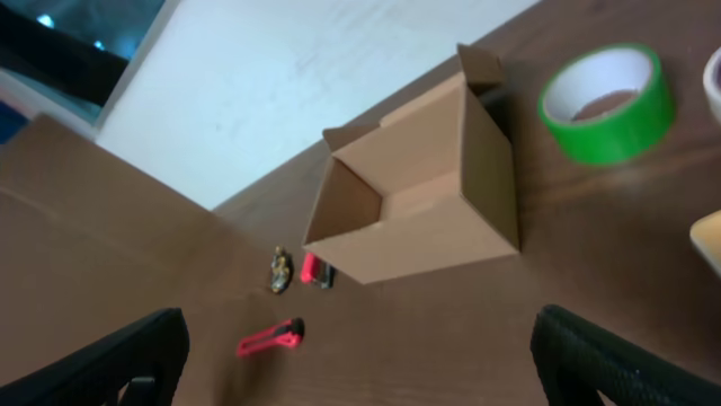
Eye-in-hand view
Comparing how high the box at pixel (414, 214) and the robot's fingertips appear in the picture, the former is higher.
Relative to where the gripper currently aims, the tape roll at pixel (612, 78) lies 22.3 centimetres right and 3.7 centimetres up.
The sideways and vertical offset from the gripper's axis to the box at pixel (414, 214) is 4.4 centimetres right and 5.9 centimetres down.
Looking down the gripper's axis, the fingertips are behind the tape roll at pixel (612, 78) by 26.5 centimetres.
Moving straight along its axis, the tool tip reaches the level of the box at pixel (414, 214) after 18.8 centimetres.
